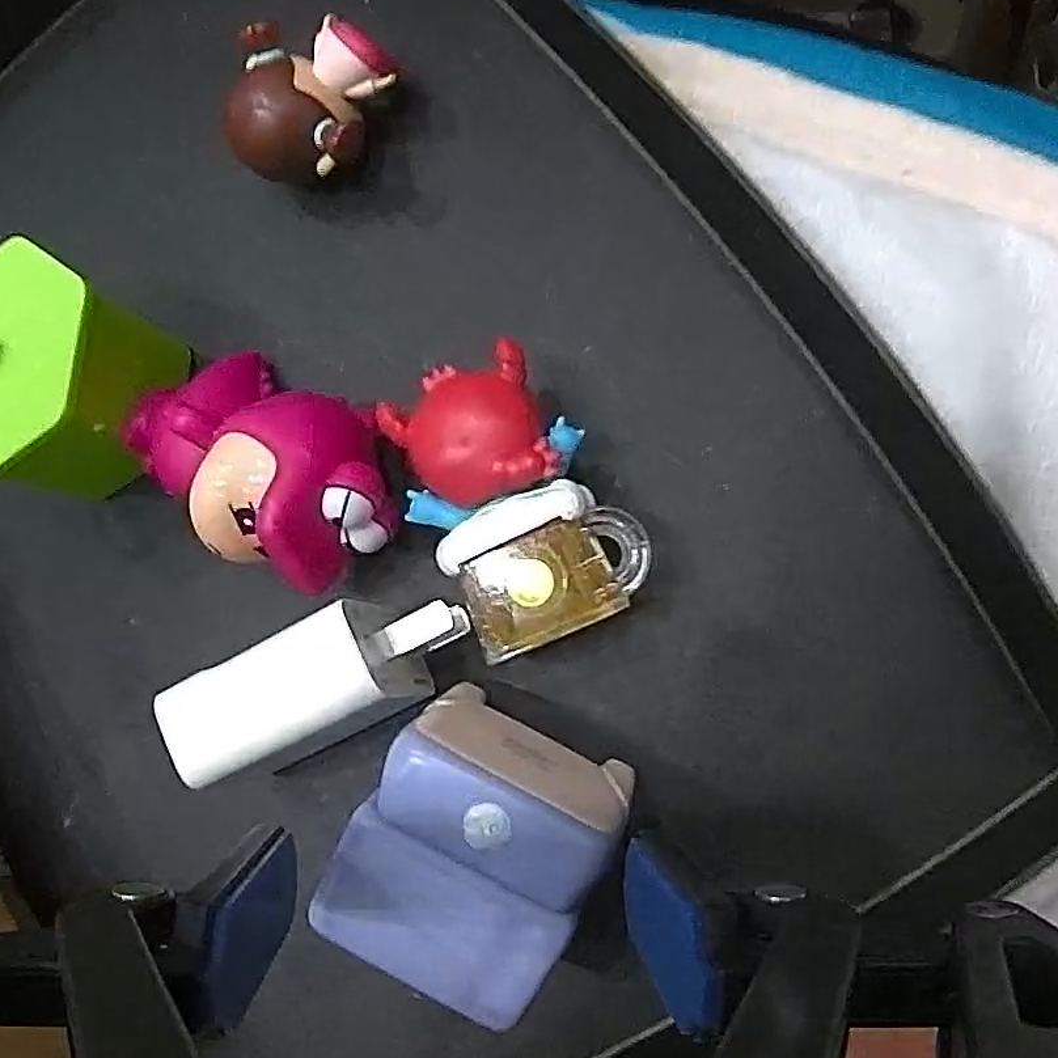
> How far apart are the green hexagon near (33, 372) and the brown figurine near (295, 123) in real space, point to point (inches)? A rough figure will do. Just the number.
3
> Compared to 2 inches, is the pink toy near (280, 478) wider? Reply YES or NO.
NO
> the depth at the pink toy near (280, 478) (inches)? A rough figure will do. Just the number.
7
